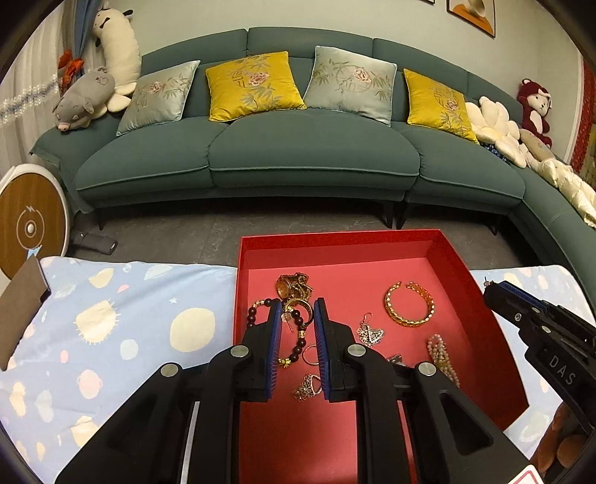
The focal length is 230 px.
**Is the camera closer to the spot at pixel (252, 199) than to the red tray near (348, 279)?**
no

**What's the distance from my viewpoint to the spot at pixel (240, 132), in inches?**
approximately 27.3 in

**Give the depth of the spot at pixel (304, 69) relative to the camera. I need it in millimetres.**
approximately 896 mm

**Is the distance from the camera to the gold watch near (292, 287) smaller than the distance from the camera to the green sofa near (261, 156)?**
yes

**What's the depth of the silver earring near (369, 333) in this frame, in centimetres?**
approximately 20.5 cm

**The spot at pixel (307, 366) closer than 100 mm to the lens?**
no

